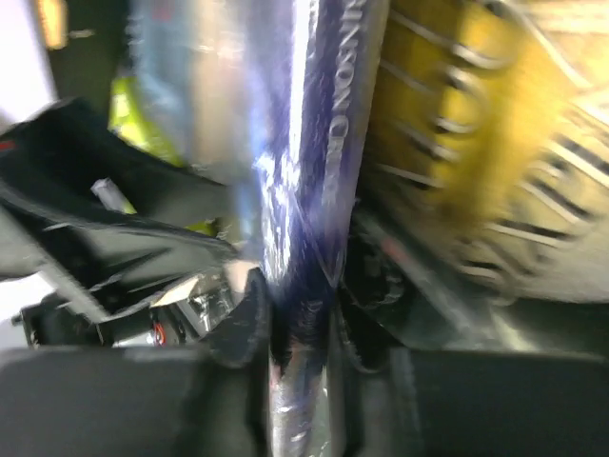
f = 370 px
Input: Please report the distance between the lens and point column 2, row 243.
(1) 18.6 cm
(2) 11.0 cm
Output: (1) 18.6 cm
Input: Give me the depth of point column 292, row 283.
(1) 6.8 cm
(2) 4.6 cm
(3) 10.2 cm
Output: (3) 10.2 cm
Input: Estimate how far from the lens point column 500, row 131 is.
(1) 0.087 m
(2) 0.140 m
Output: (1) 0.087 m
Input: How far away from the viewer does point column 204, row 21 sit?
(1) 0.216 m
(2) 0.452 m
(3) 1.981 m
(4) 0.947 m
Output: (1) 0.216 m
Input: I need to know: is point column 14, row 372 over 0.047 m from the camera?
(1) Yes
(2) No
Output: (2) No
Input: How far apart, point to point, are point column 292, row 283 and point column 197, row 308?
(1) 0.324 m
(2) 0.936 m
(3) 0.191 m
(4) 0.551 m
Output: (1) 0.324 m
